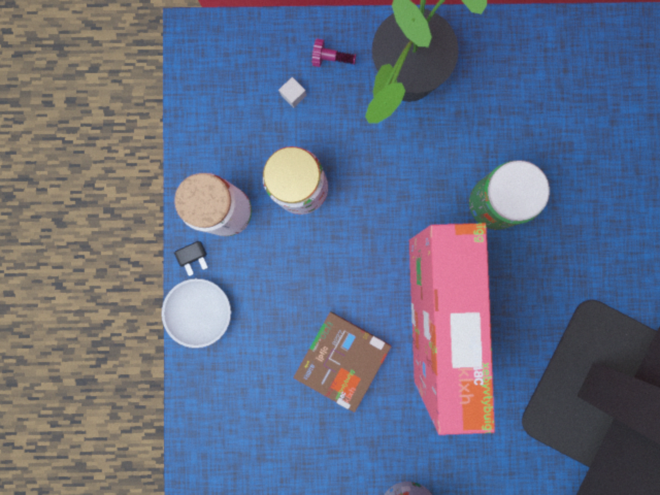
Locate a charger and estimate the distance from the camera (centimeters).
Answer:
(191, 256), 88.5 centimeters

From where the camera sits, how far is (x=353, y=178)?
892mm

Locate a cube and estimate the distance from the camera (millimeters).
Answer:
(293, 92), 875 millimeters

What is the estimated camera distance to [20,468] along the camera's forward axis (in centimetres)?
154.3

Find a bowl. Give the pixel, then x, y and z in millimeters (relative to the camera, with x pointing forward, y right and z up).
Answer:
(196, 312), at (893, -192, -95)

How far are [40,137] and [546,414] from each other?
1.361m

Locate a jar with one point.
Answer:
[212,205]

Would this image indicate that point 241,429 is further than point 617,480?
Yes

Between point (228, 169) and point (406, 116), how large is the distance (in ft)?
0.899

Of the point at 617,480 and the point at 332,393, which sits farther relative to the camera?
the point at 332,393

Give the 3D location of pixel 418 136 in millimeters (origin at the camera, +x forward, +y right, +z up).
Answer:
(889, 130, 164)

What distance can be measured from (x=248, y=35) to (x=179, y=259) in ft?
1.130

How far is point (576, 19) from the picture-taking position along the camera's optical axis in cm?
88.4

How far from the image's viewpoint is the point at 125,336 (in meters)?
1.542

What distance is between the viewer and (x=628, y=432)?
725 mm

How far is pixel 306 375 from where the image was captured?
33.98 inches

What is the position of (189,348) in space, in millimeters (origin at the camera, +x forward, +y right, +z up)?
(895, -203, -146)

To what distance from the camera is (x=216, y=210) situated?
756mm

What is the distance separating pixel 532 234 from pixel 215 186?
0.457m

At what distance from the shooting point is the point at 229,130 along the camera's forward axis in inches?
35.63
